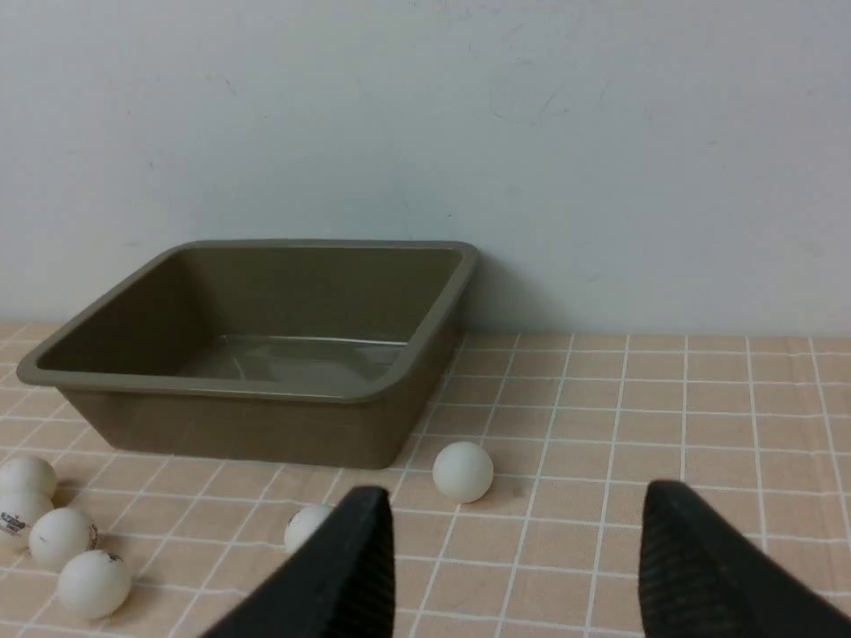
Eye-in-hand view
Tell me if the ball at [462, 463] is wider than 2.1 centimeters.
1: No
2: Yes
=> 2
Report the depth value at the ball at [462, 463].
1: 51 centimeters
2: 36 centimeters
=> 1
